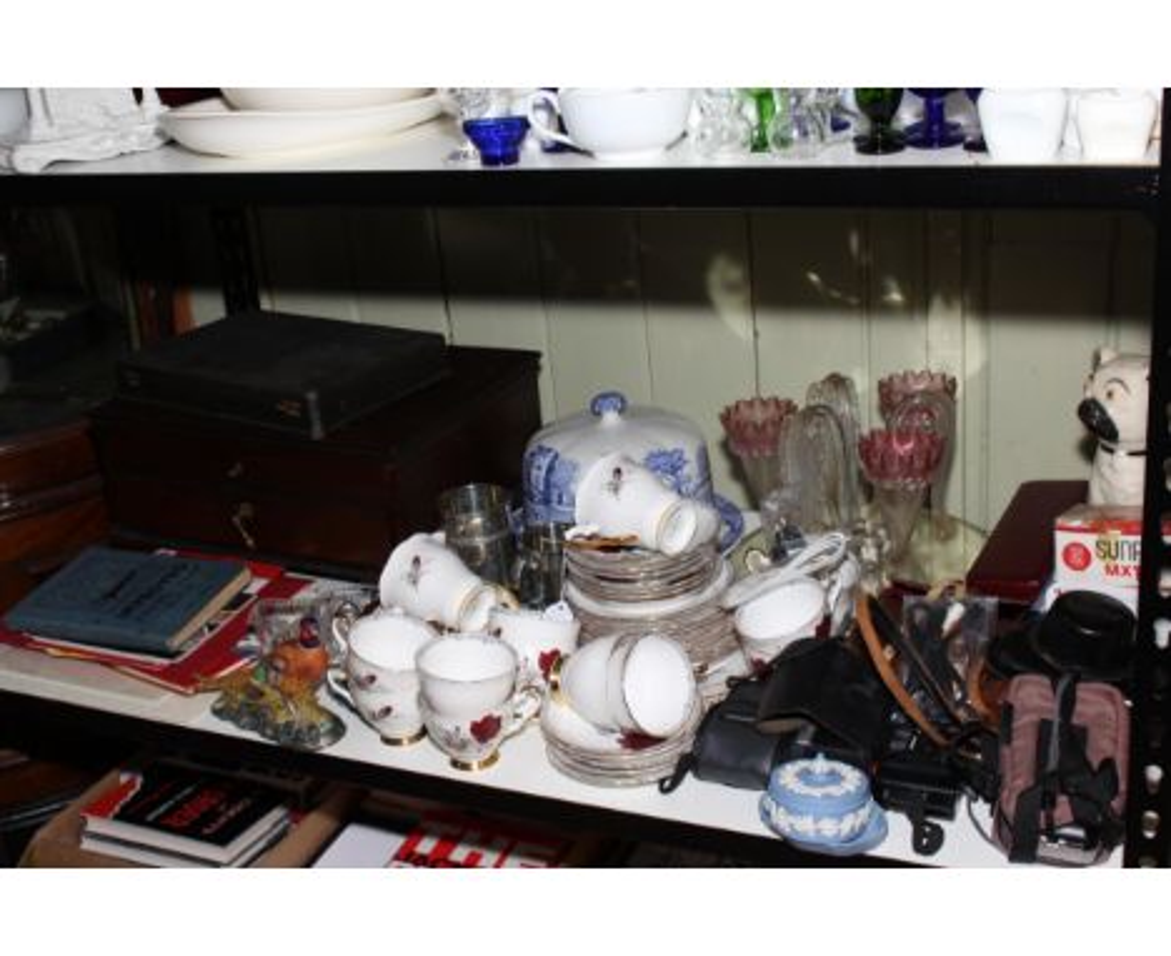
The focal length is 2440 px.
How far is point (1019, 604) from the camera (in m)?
2.327
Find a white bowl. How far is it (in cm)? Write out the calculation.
Position in the image: (316, 98)
Endpoints: (226, 98), (429, 91)
Apparent size = √((429 - 226)² + (98 - 91)²) = 203 px
Actual size ≈ 19.0 cm
Depth = focal length × actual size / apparent size = 2440 × 19.0 / 203 = 228.4 cm
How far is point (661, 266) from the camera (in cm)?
275.8
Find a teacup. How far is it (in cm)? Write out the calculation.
Position in the image: (614, 118)
Endpoints: (529, 116), (686, 121)
Apparent size = √((686 - 529)² + (121 - 116)²) = 157 px
Actual size ≈ 13.5 cm
Depth = focal length × actual size / apparent size = 2440 × 13.5 / 157 = 209.8 cm
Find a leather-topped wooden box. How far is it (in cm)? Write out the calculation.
Position in the image: (316, 479)
Endpoints: (111, 504), (536, 429)
Apparent size = √((536 - 111)² + (504 - 429)²) = 432 px
Actual size ≈ 45.5 cm
Depth = focal length × actual size / apparent size = 2440 × 45.5 / 432 = 257.0 cm
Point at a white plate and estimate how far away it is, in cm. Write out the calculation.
Position in the image: (286, 126)
Endpoints: (166, 131), (439, 111)
Apparent size = √((439 - 166)² + (131 - 111)²) = 274 px
Actual size ≈ 25.6 cm
Depth = focal length × actual size / apparent size = 2440 × 25.6 / 274 = 228.0 cm
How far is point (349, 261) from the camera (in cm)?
295.0
